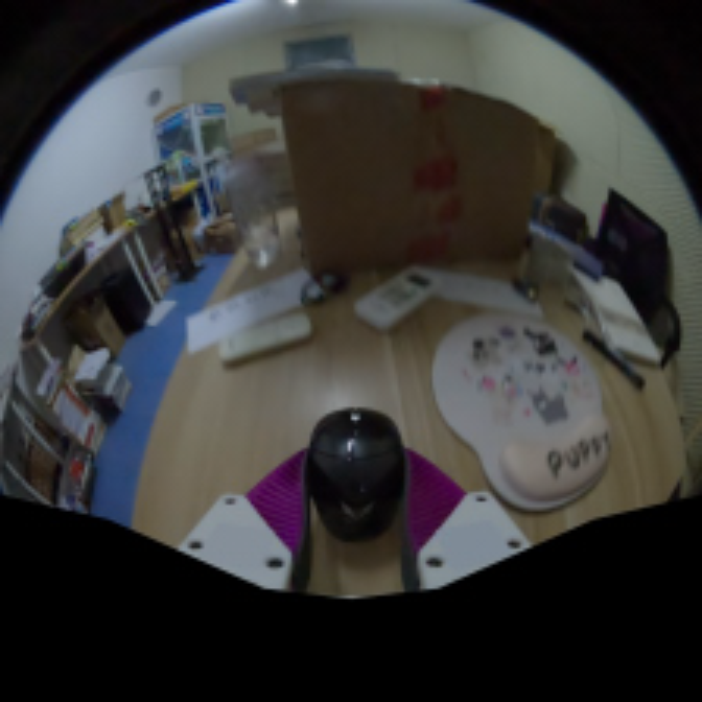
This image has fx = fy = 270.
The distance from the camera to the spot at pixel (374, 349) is 13 in.
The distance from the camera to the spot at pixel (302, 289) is 16 in.
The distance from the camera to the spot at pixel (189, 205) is 88 in.
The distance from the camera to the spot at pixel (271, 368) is 12 in.
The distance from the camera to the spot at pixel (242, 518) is 3 in.
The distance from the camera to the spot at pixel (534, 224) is 22 in.
